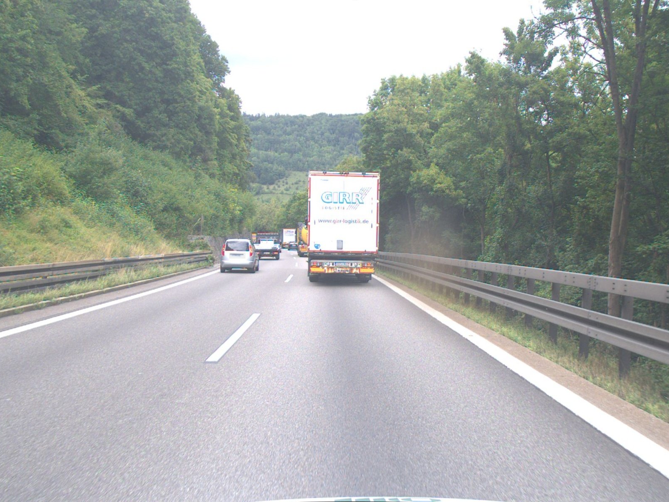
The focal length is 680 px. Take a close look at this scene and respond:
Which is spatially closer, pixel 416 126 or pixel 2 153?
pixel 2 153

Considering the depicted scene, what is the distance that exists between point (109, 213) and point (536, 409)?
3019cm

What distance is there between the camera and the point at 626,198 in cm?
1869

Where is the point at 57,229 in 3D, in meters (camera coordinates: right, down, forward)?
(-9.76, -0.71, 24.07)

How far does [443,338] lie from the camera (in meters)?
10.9

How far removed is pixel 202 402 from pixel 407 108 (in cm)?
4396

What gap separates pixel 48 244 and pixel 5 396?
16.9m

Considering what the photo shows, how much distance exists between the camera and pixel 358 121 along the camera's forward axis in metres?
55.7

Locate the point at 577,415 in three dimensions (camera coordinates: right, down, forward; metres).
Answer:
(2.19, 1.41, 6.05)

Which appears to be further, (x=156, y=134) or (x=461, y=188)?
(x=156, y=134)

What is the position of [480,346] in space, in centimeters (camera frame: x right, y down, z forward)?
(220, 137, 1009)

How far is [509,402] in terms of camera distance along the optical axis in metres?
6.45

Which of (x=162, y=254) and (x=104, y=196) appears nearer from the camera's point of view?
(x=162, y=254)

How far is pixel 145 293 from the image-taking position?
762 inches

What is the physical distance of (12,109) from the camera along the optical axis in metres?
40.6

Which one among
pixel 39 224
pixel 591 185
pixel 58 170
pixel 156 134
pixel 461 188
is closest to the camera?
pixel 39 224

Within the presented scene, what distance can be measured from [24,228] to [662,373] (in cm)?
2088

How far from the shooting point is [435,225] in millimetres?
49077

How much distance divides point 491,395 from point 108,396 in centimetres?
373

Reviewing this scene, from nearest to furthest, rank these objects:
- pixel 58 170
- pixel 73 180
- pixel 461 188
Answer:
1. pixel 58 170
2. pixel 73 180
3. pixel 461 188

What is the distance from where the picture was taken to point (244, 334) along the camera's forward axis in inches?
440

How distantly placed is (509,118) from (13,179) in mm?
19486

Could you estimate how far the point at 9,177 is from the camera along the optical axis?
2336cm
